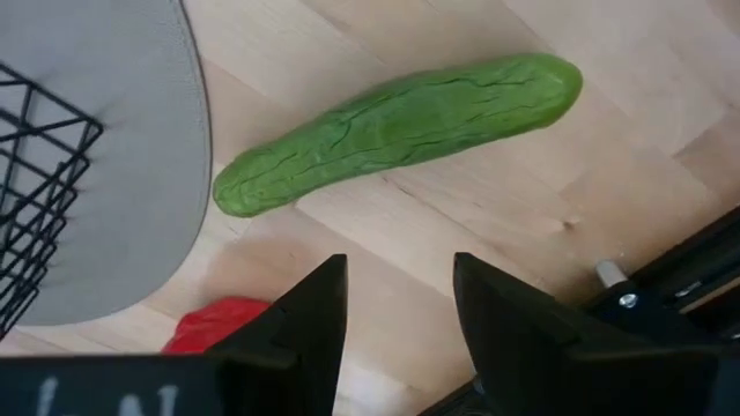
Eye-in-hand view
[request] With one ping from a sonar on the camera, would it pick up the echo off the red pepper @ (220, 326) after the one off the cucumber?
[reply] yes
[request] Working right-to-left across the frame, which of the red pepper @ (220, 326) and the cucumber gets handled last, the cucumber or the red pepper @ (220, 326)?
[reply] the red pepper
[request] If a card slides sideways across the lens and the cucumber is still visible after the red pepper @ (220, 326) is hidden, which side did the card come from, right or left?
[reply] left
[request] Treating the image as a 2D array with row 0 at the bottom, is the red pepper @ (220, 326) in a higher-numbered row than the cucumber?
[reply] no
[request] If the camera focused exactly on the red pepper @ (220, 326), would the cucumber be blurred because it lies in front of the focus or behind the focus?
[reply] in front of the focus
